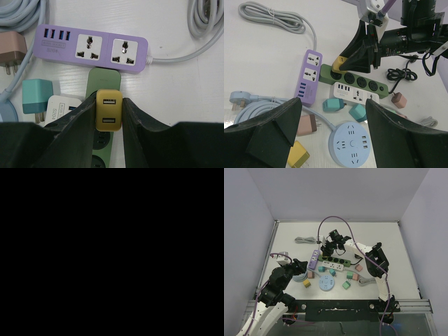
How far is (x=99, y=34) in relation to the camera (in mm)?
188

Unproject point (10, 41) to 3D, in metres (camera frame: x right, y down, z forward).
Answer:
(-0.144, -0.060, 0.195)

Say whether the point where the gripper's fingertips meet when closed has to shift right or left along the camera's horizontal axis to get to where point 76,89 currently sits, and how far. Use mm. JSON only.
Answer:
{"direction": "left", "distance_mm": 53}

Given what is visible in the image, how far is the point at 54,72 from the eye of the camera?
0.218 meters

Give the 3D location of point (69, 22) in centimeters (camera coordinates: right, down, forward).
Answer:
(-6.8, -9.8, 22.0)

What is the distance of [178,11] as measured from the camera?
0.217m

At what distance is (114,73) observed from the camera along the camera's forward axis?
18.8cm

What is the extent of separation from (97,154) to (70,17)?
0.210m

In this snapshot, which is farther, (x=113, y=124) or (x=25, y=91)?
(x=25, y=91)

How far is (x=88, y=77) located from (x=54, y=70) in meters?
0.068

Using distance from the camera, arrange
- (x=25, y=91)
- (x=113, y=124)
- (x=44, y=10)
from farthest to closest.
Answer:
(x=44, y=10) > (x=25, y=91) > (x=113, y=124)

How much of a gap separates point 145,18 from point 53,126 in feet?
0.696

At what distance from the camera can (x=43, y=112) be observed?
0.638ft

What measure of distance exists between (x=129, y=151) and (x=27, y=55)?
7.58 inches

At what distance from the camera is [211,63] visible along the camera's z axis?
213 mm

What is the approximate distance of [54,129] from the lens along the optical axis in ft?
0.204

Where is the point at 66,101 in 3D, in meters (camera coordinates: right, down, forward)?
(-0.060, 0.026, 0.187)

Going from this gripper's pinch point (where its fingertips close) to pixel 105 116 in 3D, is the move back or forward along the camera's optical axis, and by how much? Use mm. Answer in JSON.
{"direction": "back", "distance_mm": 18}

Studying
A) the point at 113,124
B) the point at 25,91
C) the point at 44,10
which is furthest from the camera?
the point at 44,10

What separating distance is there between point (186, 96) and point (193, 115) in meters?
0.032

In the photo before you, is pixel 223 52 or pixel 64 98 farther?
pixel 223 52

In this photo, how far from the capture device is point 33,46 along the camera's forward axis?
190 mm

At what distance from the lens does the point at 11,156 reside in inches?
1.18

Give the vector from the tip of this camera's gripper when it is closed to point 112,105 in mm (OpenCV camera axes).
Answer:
(4, 3, -18)

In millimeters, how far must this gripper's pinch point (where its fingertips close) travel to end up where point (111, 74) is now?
49

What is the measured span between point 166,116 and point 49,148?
20.0 centimetres

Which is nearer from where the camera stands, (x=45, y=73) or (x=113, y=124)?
(x=113, y=124)
